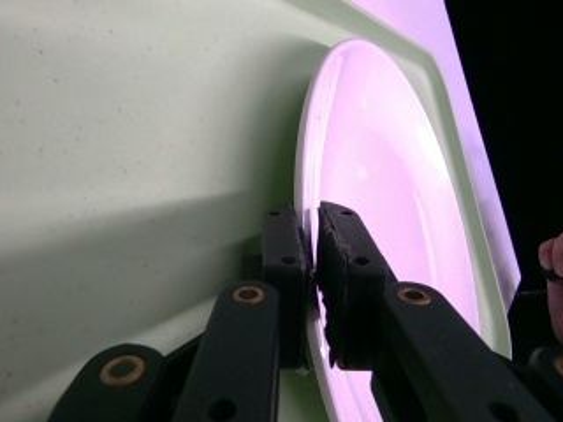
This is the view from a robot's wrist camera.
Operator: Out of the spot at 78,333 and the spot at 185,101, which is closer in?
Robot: the spot at 78,333
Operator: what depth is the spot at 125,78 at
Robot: approximately 97 mm
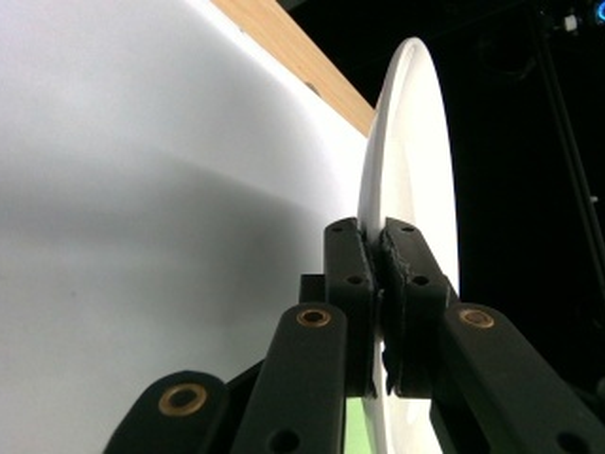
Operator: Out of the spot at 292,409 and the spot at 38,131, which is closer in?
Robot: the spot at 292,409
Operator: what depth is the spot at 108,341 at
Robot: approximately 146 mm
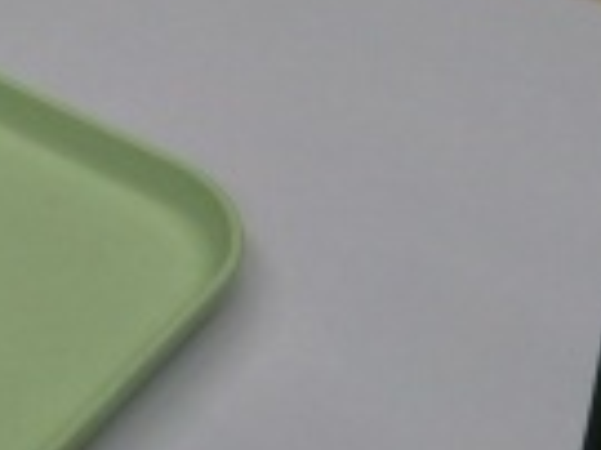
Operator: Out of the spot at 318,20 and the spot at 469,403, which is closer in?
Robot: the spot at 469,403
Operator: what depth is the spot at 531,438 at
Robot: approximately 233 mm
